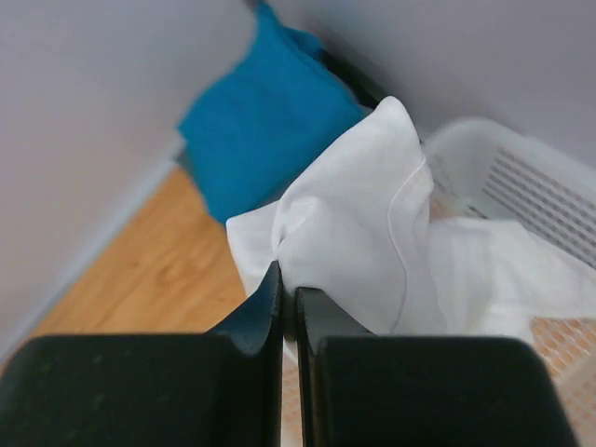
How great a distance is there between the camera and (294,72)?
412mm

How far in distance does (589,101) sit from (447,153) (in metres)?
0.128

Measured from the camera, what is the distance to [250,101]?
44.7 cm

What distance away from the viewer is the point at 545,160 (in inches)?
11.69

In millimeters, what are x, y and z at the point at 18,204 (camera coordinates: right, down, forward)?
(-427, -27, 551)

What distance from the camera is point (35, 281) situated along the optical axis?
660mm

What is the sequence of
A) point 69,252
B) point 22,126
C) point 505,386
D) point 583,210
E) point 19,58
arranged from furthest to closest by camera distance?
point 69,252 > point 22,126 > point 19,58 > point 583,210 > point 505,386

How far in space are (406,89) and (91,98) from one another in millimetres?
437

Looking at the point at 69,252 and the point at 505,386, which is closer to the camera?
the point at 505,386

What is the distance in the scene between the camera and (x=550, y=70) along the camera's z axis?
24.3 cm

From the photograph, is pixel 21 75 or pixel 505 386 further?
pixel 21 75

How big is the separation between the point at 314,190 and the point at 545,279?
0.300 metres

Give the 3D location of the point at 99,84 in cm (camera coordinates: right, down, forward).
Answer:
(-27.8, -19.7, 51.0)

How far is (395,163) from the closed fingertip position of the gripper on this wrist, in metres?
0.067

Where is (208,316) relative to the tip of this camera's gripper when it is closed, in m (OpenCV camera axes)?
(-0.124, 0.117, 0.375)

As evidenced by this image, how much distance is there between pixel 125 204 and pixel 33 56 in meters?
0.278

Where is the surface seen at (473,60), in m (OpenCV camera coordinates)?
(0.149, -0.133, 0.296)

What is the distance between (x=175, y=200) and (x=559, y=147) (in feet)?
1.765

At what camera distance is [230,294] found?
0.518 meters

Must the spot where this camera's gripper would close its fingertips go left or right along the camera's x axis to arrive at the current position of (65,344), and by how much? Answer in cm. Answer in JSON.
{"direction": "left", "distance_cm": 2.0}

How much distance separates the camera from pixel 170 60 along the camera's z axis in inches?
21.63

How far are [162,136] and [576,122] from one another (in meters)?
0.573

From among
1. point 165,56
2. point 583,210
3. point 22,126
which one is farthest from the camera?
point 165,56

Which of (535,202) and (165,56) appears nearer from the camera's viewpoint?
(535,202)

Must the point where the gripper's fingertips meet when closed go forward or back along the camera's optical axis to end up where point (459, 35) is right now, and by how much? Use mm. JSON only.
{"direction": "forward", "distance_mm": 137}

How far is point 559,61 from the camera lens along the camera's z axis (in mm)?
232

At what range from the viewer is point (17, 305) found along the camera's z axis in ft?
2.201
